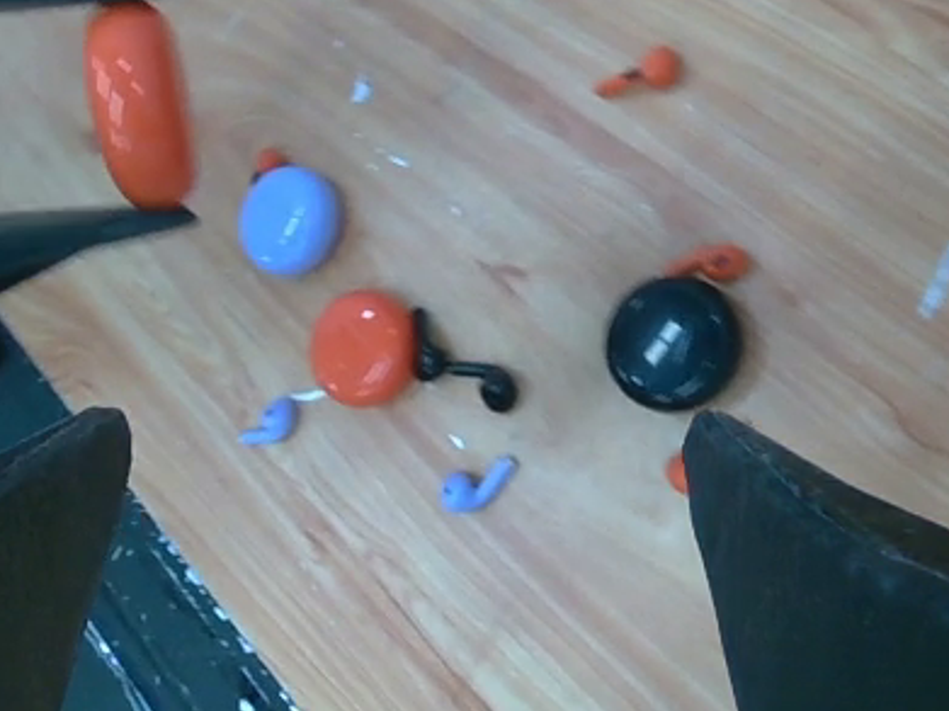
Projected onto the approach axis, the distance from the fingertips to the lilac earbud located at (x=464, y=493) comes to 10.5 centimetres.
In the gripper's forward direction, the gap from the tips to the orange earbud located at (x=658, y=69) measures 21.7 centimetres.
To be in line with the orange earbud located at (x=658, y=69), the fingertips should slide 8.7 centimetres to the right.
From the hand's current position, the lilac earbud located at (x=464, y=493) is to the right.
